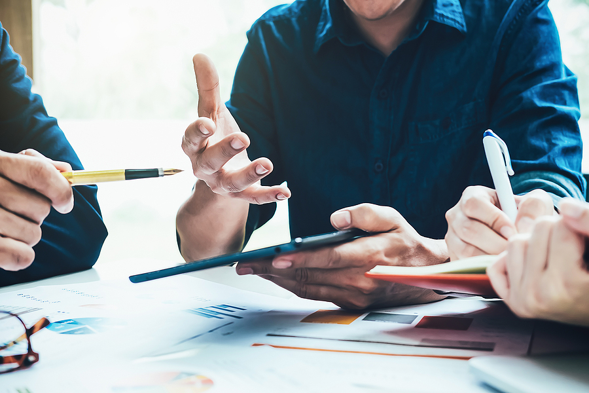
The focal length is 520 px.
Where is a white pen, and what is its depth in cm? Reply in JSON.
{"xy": [500, 171], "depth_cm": 50.5}
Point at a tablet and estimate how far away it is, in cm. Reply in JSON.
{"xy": [254, 254], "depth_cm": 42.0}
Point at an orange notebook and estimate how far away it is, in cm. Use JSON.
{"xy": [443, 275], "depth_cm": 38.4}
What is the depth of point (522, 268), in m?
0.355
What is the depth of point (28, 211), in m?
0.508
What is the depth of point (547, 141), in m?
0.714
